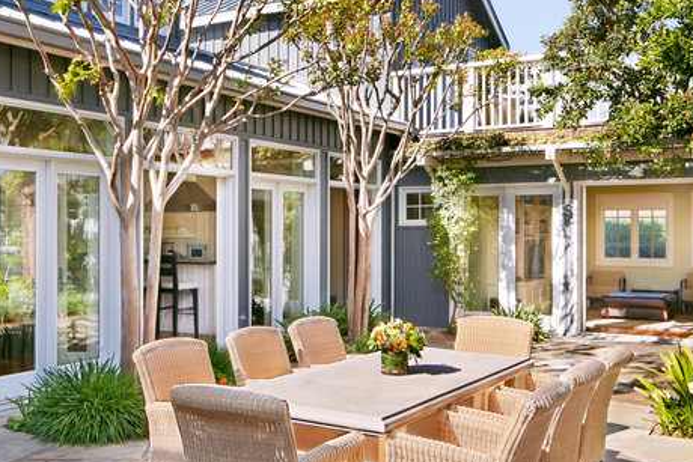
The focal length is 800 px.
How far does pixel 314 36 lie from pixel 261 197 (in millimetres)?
2242

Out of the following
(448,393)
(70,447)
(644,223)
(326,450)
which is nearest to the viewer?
(326,450)

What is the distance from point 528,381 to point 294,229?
4968mm

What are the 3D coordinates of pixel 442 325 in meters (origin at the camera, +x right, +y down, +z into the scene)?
(1.36, 1.36, 11.69)

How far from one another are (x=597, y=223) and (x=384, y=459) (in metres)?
13.0

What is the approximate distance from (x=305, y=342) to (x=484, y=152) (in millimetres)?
6350

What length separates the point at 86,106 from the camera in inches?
251

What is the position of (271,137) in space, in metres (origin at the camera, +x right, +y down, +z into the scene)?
(-0.84, -1.04, 8.95)

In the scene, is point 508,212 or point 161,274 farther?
point 508,212

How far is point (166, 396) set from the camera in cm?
386

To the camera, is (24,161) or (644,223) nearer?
(24,161)

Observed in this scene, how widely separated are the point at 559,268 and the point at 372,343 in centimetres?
718

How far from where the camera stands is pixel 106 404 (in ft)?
17.3

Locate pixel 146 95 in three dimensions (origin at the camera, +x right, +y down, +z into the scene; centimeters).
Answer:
(-135, -91, 534)

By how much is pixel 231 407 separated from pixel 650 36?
18.1 ft

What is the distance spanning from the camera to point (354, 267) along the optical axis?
905cm

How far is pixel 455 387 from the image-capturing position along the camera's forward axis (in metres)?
4.10

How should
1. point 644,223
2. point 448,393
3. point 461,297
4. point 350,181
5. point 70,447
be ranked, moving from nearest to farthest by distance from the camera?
point 448,393, point 70,447, point 350,181, point 461,297, point 644,223

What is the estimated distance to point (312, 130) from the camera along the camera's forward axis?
9816 millimetres

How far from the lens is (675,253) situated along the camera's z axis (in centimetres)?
1468

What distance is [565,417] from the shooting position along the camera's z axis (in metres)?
3.49

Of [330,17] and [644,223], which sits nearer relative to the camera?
[330,17]

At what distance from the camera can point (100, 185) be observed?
6.74 m
